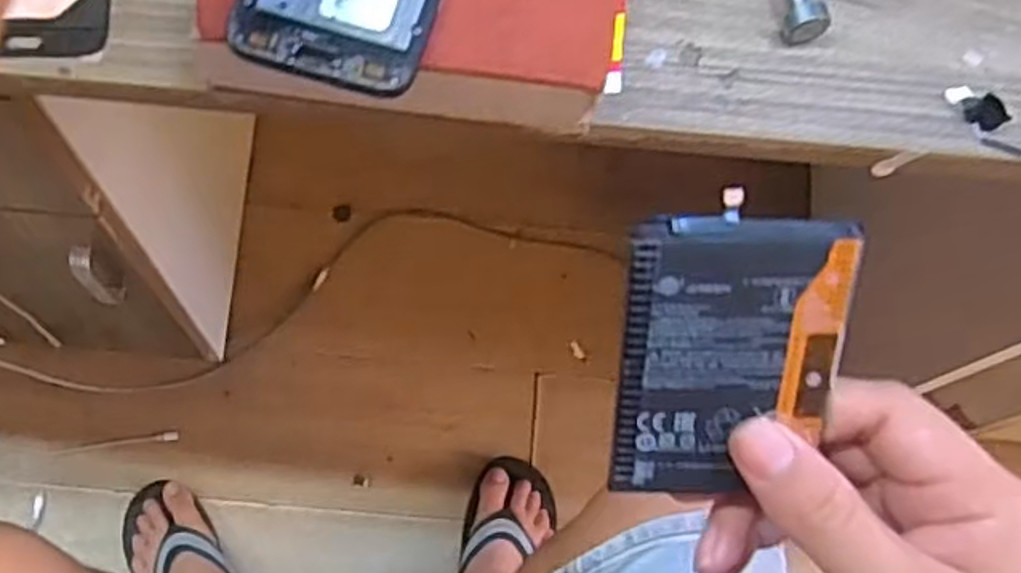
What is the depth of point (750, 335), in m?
0.27
